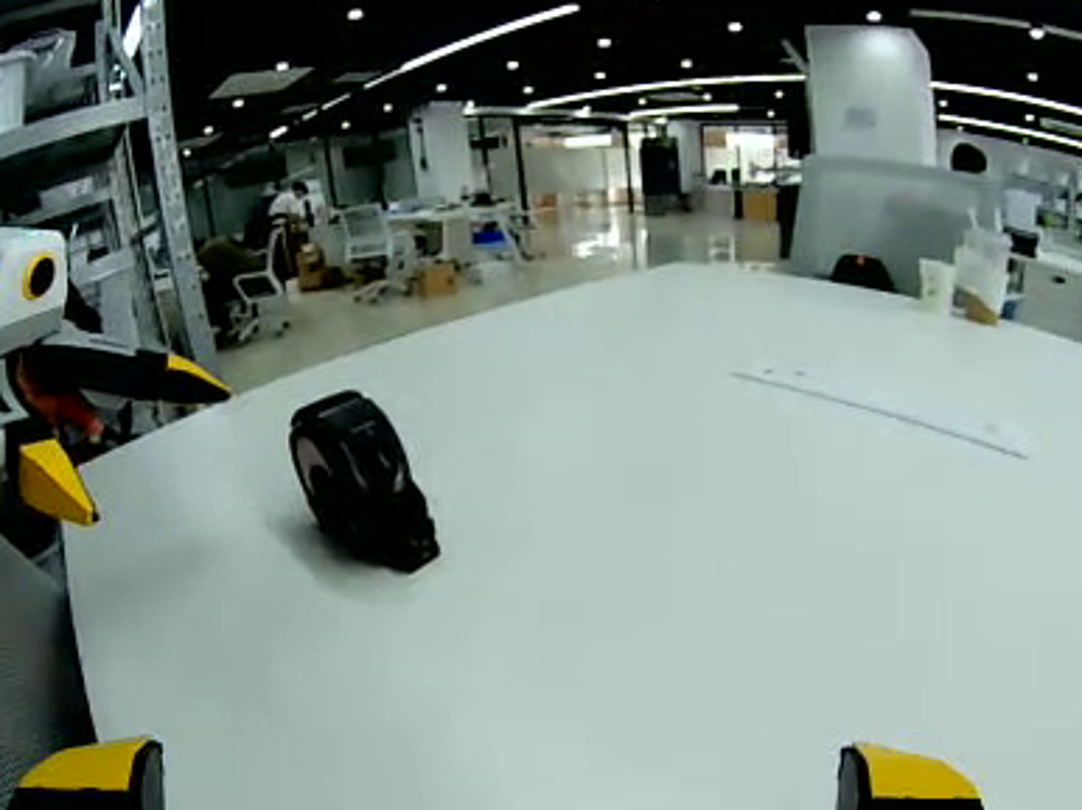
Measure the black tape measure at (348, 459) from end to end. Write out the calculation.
Real size ≈ 10.4 cm
Edge pixels: (322, 399), (396, 568)
Apparent size = √((396 − 322)² + (568 − 399)²) = 184 px
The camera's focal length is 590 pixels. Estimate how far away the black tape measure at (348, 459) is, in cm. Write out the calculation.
Depth = focal length × real size ÷ apparent size = 590 × 10.4 ÷ 184 = 33.3 cm
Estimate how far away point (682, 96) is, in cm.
464.5
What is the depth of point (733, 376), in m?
0.529
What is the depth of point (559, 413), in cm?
48.6
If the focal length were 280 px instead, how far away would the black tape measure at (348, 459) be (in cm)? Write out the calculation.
Depth = focal length × real size ÷ apparent size = 280 × 10.4 ÷ 184 = 15.8 cm
